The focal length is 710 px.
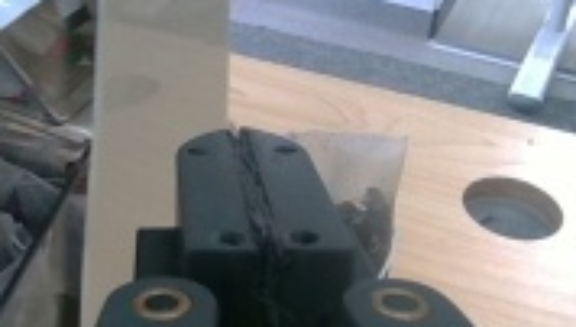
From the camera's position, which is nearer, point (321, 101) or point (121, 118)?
point (121, 118)

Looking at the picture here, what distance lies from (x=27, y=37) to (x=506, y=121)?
0.343m

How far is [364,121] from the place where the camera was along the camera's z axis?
0.453 meters

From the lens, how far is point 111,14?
202mm

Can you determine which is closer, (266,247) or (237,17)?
(266,247)

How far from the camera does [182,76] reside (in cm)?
25.6

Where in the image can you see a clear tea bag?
(341, 186)

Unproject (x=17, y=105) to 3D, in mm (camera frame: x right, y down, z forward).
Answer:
(-85, -18, 211)

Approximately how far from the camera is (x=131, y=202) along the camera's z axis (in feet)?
0.814

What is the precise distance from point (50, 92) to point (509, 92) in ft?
5.060

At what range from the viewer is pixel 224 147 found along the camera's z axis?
0.388ft

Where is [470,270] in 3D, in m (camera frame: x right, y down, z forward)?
(0.086, 0.052, 0.360)

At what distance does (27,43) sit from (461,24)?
1830mm

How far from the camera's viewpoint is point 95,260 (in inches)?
9.39

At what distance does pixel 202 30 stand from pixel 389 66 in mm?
1532

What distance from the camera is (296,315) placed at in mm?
82

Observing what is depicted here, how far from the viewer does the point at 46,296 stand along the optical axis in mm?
236

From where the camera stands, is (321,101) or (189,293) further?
(321,101)
